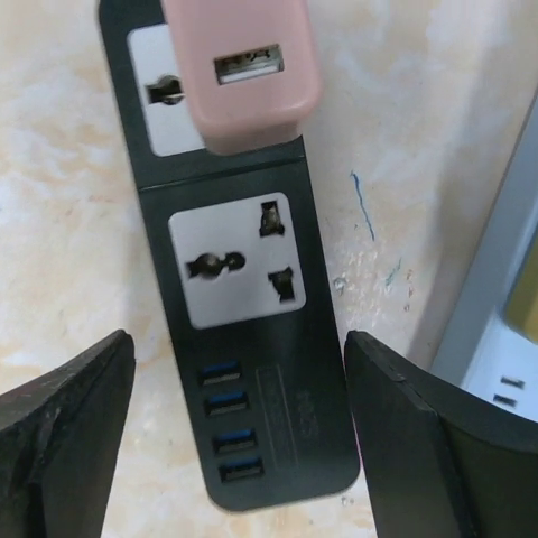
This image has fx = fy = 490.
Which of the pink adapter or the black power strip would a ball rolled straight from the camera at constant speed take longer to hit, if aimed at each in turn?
the black power strip

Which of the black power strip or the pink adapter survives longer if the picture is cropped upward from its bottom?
the pink adapter

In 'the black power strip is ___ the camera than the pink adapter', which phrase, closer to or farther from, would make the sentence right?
farther from

